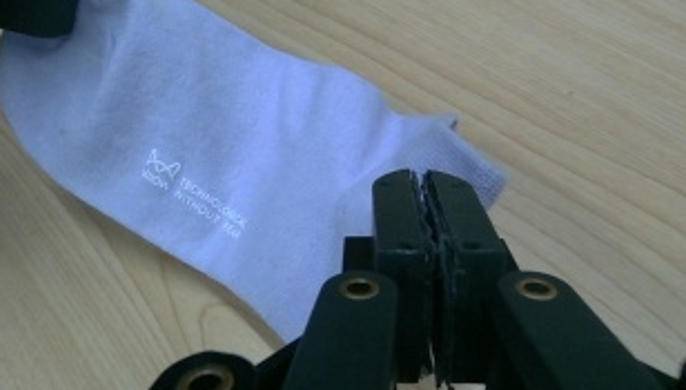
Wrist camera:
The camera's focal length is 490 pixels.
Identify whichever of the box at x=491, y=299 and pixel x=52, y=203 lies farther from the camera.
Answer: Not in frame.
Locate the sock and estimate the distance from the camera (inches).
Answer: x=214, y=157, 7.0 inches
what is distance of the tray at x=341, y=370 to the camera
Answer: No tray in this image.
